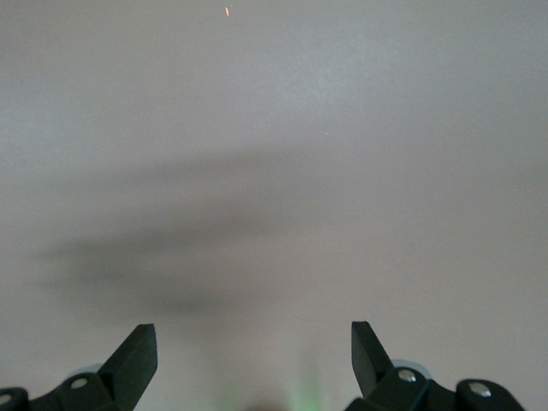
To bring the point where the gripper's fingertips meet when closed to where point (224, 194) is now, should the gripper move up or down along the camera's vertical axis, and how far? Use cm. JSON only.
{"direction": "up", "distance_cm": 8.0}

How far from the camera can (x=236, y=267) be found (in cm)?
58.3

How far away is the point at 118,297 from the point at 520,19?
78.4cm

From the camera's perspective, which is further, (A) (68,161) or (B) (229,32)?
(A) (68,161)

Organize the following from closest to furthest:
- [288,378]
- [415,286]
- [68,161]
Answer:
[68,161] → [415,286] → [288,378]

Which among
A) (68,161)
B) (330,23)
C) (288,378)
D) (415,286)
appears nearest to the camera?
(330,23)

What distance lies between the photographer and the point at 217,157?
53.0 centimetres

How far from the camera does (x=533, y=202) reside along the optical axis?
1.816ft

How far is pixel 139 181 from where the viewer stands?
0.54 m

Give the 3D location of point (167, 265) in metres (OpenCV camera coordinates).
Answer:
(-0.191, 0.102, 0.580)

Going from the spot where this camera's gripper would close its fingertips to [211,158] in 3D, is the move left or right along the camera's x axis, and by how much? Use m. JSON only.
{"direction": "left", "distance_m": 0.093}

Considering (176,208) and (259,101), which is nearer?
(259,101)

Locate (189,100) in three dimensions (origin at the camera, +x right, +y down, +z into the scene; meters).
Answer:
(-0.132, -0.163, 0.506)

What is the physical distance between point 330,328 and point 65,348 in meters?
0.51

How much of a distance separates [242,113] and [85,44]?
0.824 ft

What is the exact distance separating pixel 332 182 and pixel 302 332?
0.29 m

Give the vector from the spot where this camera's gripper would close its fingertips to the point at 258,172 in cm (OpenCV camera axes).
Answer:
(-1.8, -11.5, 37.3)

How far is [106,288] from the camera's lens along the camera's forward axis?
0.59m

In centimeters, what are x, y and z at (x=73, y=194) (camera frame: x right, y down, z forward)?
(-33.7, -2.0, 54.5)

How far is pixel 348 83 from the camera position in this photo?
0.50 meters

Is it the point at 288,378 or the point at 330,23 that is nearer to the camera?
the point at 330,23

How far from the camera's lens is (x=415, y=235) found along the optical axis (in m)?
0.57

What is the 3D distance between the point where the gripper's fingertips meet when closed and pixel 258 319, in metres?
0.47

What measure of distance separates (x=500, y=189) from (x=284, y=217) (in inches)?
14.28

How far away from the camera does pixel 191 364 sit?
63.7 centimetres

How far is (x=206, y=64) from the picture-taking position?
493 mm

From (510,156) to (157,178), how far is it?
574 millimetres
